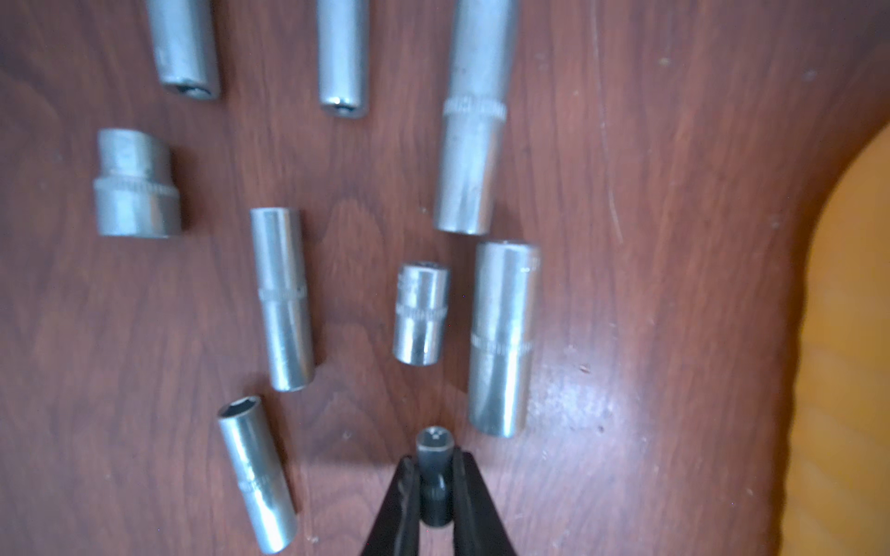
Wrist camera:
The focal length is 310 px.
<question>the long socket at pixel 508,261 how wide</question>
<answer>0.6 inches.</answer>
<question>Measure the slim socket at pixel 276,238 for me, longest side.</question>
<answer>1.9 inches.</answer>
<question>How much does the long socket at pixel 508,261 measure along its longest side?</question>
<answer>1.9 inches.</answer>
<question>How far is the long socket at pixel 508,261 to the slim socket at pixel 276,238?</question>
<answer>2.4 inches.</answer>
